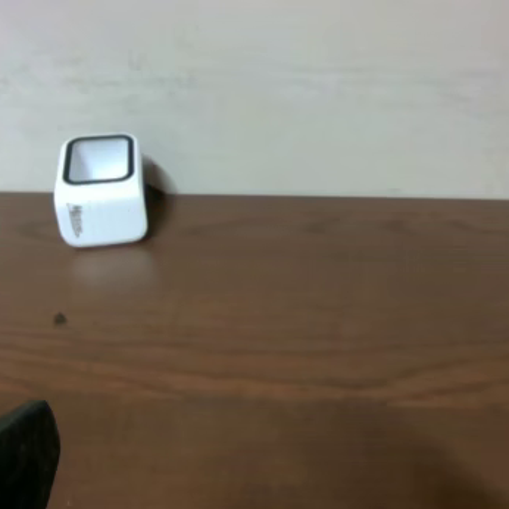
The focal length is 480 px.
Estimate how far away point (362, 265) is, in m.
0.461
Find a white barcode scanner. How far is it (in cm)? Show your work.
Location: (97, 189)
Opposite edges: (53, 195), (142, 186)
Apparent span = sqrt((142 - 53)^2 + (195 - 186)^2) = 89 px
Physical span: about 8.5 cm
Depth = focal length * physical span / apparent span = 480 * 8.5 / 89 = 45.8 cm
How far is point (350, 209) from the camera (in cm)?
56.8
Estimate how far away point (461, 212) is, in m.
0.558
